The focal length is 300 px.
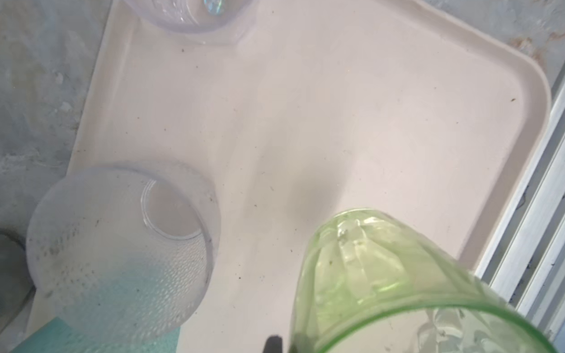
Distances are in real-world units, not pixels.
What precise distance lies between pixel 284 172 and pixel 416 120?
0.09m

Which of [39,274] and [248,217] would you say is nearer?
[39,274]

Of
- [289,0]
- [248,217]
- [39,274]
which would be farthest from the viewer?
[248,217]

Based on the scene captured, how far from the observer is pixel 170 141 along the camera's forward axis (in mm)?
193

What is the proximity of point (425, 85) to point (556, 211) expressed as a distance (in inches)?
5.29

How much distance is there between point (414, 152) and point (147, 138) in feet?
0.56

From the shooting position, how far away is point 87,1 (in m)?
0.18

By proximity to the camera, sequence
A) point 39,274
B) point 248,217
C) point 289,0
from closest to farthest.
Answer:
point 39,274 → point 289,0 → point 248,217

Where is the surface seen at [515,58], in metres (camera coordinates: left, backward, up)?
(-0.149, -0.186, 0.070)

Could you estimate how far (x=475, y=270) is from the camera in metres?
0.21

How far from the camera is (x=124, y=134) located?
191 millimetres

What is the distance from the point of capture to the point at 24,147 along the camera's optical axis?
195mm

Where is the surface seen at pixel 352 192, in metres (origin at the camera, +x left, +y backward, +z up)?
(-0.047, -0.202, -0.010)

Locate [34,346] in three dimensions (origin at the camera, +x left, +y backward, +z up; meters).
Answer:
(0.095, -0.121, -0.061)

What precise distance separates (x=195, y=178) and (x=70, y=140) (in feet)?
0.26

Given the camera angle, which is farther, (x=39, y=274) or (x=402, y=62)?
(x=402, y=62)

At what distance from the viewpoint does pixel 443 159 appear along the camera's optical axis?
0.655 ft

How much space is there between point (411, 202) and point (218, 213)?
5.10 inches

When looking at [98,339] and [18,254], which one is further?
[18,254]

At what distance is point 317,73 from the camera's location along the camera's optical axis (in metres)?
0.19

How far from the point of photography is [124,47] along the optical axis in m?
0.18

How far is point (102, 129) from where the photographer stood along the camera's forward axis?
0.624ft

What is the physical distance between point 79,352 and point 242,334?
120 mm
